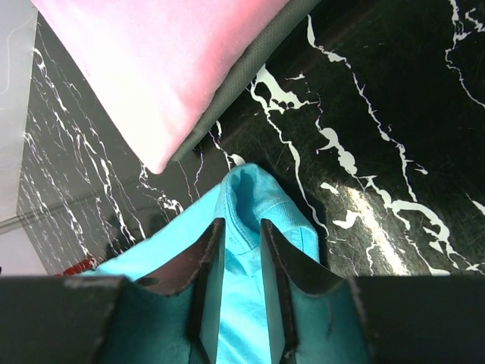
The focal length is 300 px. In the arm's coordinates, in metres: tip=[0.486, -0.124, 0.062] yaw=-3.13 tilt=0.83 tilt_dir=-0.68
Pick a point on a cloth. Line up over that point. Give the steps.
Cloth: at (248, 196)
Where the gripper would land: (280, 201)
Offset right in the picture ≈ -0.023 m
Offset up in the picture ≈ -0.003 m
Picture right, in the arm's axes = (cos(yaw), sin(yaw)) = (cos(-3.13), sin(-3.13)) = (-1.000, -0.012)
Picture up, in the arm's axes = (-sin(yaw), cos(yaw)) = (0.012, -1.000)
Move = offset right · picture right + offset up · picture up = -0.023 · (-1.000, -0.012) + (-0.003) · (0.012, -1.000) = (0.023, 0.003) m
Target = tip + move = (0.486, -0.124) + (0.023, 0.003) = (0.509, -0.121) m
Distance to move = √(0.023² + 0.003²) = 0.023 m
Already lined up (within 0.02 m)? 0.023 ≥ 0.02, so no
